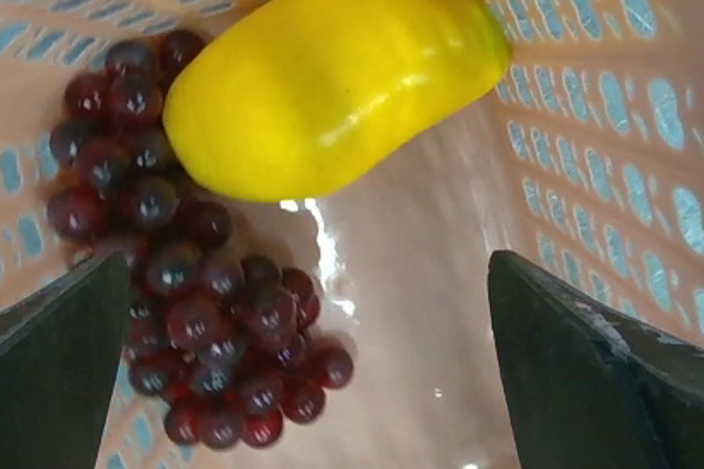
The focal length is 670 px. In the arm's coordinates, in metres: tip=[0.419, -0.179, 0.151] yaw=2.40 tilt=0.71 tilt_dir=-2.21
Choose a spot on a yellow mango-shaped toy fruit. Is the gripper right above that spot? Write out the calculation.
Yellow mango-shaped toy fruit: at (322, 81)
Going straight down, the gripper lands at: (326, 191)
Error right in the picture ~ 0.000 m
Error up in the picture ~ 0.038 m
Picture right, in the arm's axes = (cos(yaw), sin(yaw)) = (cos(2.40), sin(2.40)) = (-0.737, 0.675)
Picture up, in the arm's axes = (-sin(yaw), cos(yaw)) = (-0.675, -0.737)
Move = error right * picture right + error up * picture up = 0.000 * (-0.737, 0.675) + 0.038 * (-0.675, -0.737) = (-0.026, -0.028) m
New position = tip + move = (0.419, -0.179) + (-0.026, -0.028) = (0.393, -0.207) m
Length of the move = sqrt((-0.026)**2 + (-0.028)**2) = 0.038 m
Lined up (within 0.02 m)? 0.038 >= 0.02, so no
